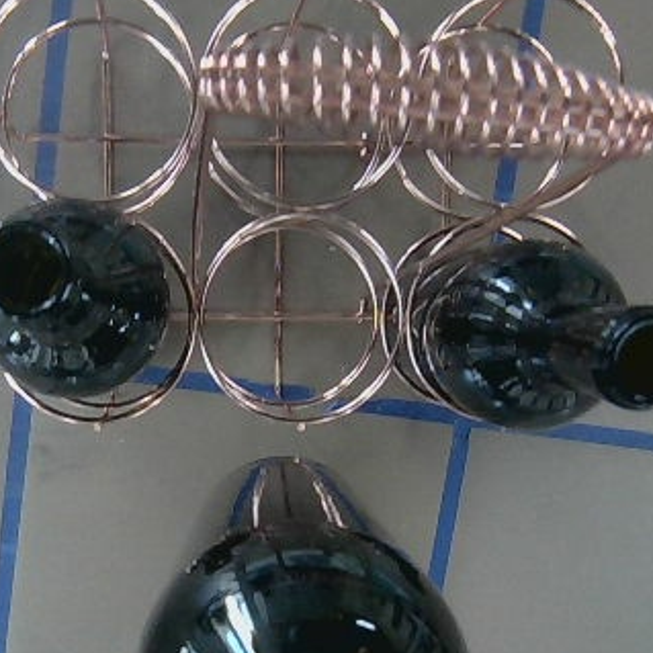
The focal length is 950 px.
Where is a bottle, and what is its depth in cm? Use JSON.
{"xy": [70, 285], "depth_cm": 24.7}
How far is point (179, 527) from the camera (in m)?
0.52
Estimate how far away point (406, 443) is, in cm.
51.3
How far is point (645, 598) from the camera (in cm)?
53.6
